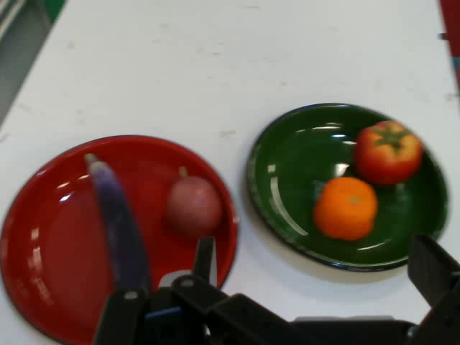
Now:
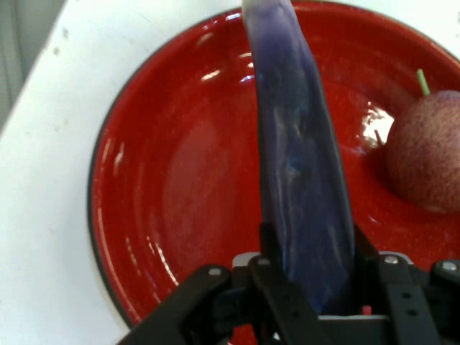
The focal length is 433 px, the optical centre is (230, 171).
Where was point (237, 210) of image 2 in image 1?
[89, 252]
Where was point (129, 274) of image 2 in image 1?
[21, 291]
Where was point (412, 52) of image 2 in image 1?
[181, 155]
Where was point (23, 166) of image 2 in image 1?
out of view
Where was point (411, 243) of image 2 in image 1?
[186, 257]
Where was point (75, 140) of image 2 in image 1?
out of view
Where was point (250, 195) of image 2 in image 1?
[97, 242]
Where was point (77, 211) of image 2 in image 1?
out of view
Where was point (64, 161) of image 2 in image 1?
out of view
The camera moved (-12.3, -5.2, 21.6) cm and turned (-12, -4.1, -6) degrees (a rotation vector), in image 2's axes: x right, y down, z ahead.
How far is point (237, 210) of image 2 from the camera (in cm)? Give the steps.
In image 1: (89, 252)
Lens distortion: small
With the camera's turn undone = (89, 252) rotated by (12, 4.1, 6) degrees = (121, 147)
Parallax in x = 121 - 237 = -116 px
Pixels from centre = 121 - 230 = -109 px
Depth = (focal length * move right - pixels from centre * move ahead) / parallax = (433 * (-12.3) - (-109) * 21.6) / (-116) = (-5325.9 - (-2354.4)) / (-116) = -2971.5 / (-116) = 25.6 cm
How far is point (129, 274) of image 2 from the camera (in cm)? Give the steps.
In image 1: (21, 291)
Lens distortion: small
With the camera's turn undone = (21, 291) rotated by (12, 4.1, 6) degrees = (57, 176)
Parallax in y = 176 - 274 = -98 px
Pixels from centre = 176 - 171 = 5 px
Depth = (focal length * move down - pixels from centre * move ahead) / parallax = (433 * (-5.2) - 5 * 21.6) / (-98) = (-2251.6 - 108) / (-98) = -2359.6 / (-98) = 24.1 cm
